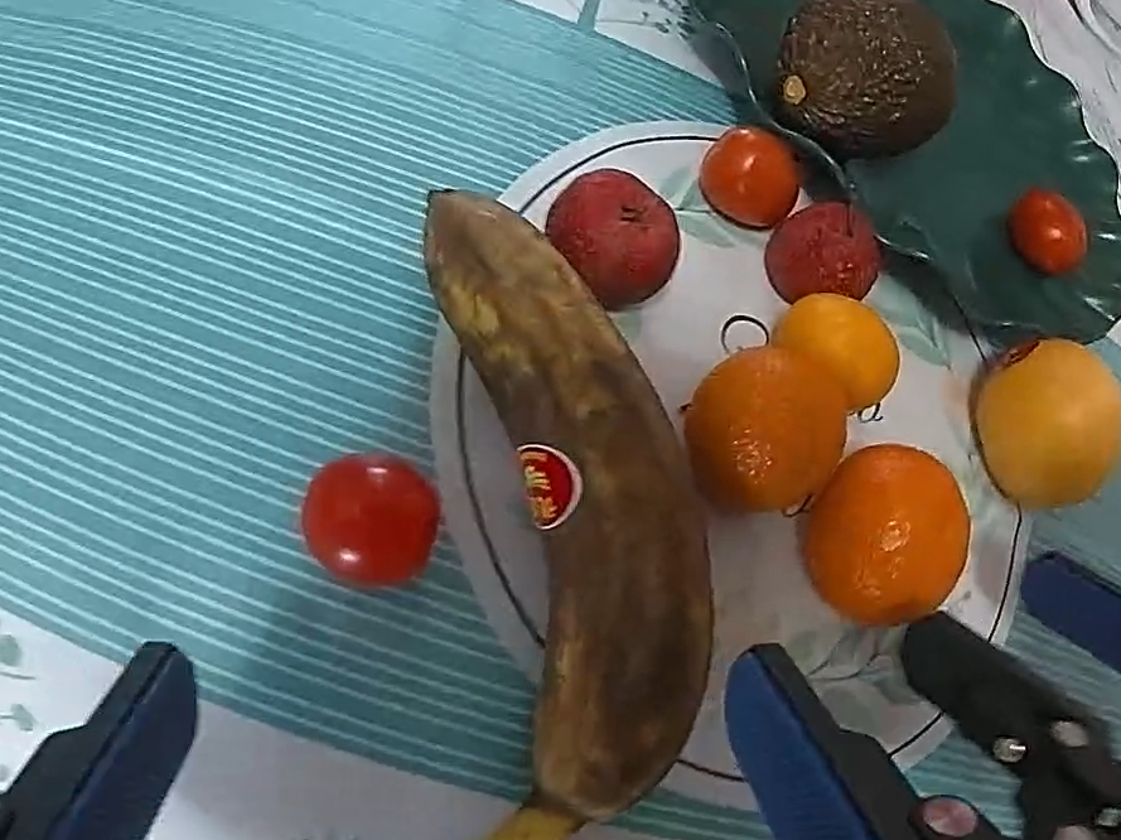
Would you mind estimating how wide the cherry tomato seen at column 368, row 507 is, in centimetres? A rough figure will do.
3
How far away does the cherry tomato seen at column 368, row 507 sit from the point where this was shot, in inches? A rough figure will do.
6
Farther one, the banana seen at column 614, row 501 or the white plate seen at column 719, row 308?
white plate
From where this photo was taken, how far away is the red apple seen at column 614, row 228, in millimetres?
176
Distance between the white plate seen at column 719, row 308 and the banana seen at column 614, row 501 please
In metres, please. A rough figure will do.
0.09
